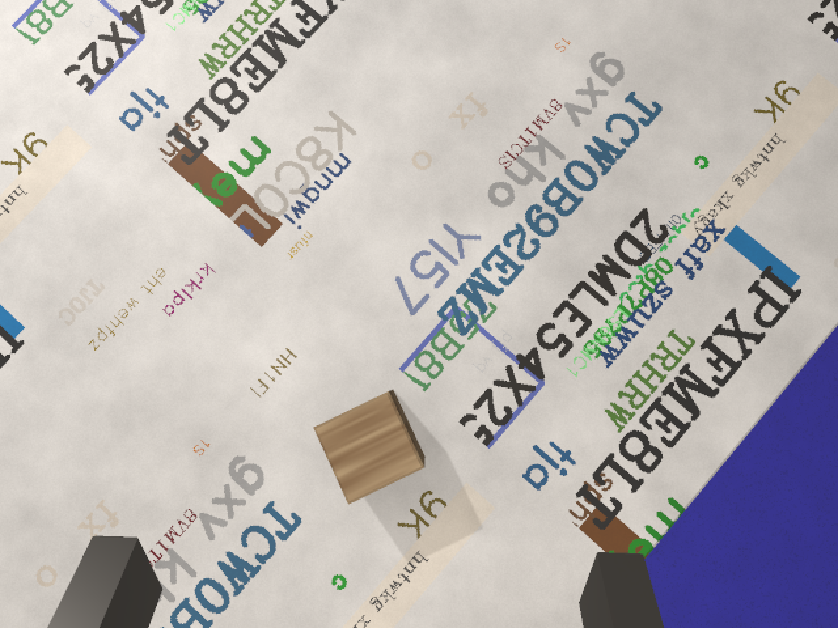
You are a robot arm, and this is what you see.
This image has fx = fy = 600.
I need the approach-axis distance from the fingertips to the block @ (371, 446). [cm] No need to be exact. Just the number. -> 12
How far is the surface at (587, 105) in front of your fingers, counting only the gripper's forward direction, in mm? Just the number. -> 285
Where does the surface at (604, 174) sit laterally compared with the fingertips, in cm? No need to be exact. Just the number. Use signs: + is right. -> 11
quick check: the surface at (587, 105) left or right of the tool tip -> right
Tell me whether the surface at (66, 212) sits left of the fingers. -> yes
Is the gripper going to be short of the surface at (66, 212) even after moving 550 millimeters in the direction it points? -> no
